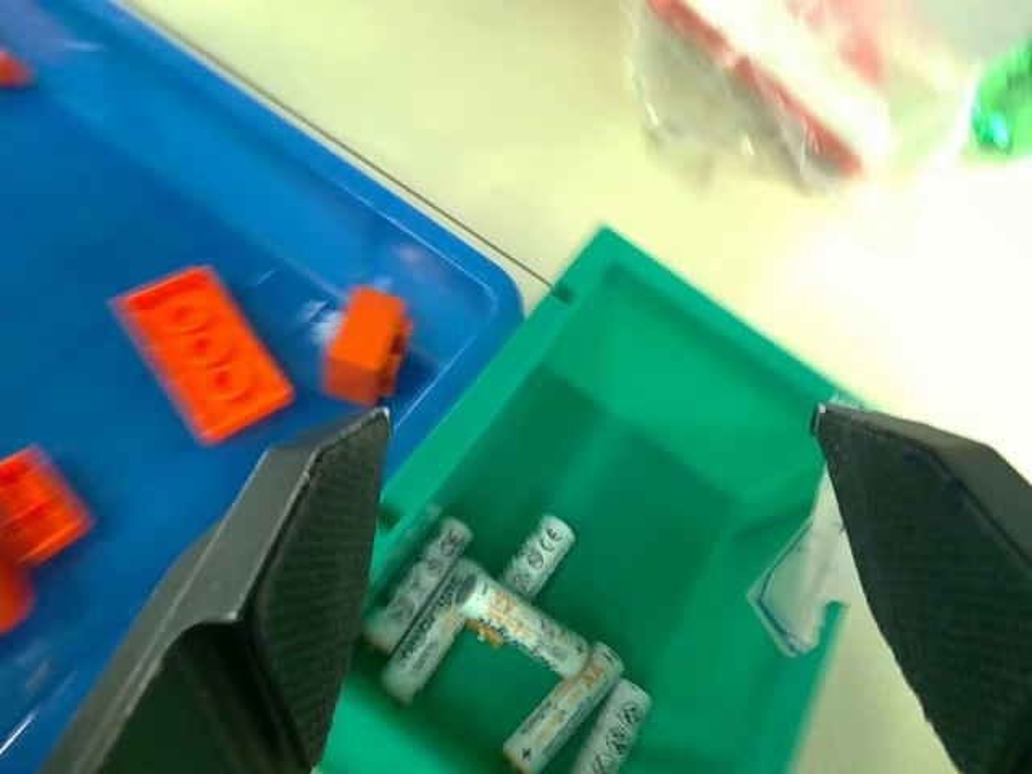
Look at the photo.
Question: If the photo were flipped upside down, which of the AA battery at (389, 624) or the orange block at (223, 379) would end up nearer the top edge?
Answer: the AA battery

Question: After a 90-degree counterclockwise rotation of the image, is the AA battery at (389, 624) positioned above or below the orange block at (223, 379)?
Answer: above

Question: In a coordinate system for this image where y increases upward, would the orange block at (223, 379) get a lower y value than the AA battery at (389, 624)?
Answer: no

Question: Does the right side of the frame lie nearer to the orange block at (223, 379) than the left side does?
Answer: no

